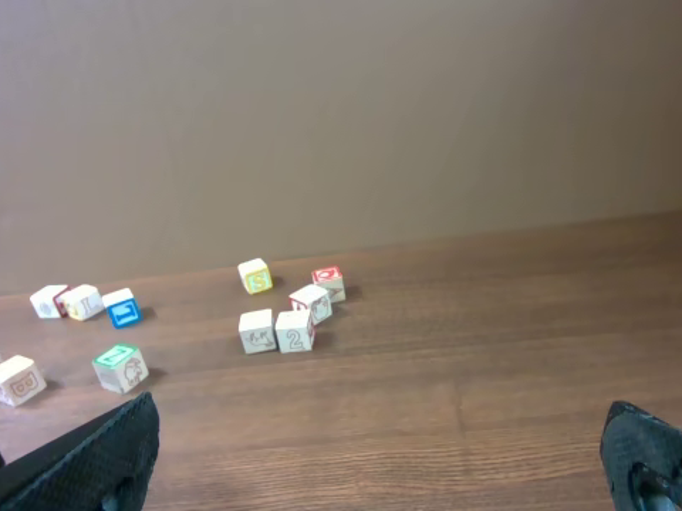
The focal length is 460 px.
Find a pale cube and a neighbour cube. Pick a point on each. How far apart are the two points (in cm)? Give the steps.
Pale cube: at (257, 321), depth: about 44.4 cm
Neighbour cube: at (121, 369), depth: about 40.7 cm
Gap in the image plane: about 11.9 cm
Depth gap = 44.4 - 40.7 = 3.7 cm
Distance = sqrt(gap in the image plane^2 + depth gap^2) = sqrt(11.9^2 + 3.7^2) = 12.5 cm
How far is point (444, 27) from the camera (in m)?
0.54
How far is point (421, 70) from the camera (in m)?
0.56
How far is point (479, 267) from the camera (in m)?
0.56
